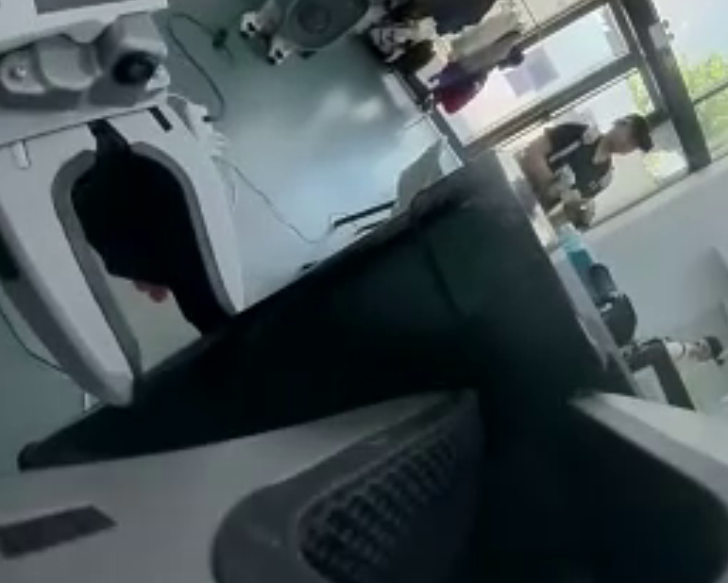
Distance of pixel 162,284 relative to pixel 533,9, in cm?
roughly 459.9 cm

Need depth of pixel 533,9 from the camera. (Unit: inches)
roughly 136.1 in

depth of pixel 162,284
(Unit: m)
roughly 0.252 m

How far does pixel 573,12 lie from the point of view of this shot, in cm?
roughly 334.8 cm

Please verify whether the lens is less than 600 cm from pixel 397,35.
yes

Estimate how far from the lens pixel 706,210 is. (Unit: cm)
roughly 414.7 cm

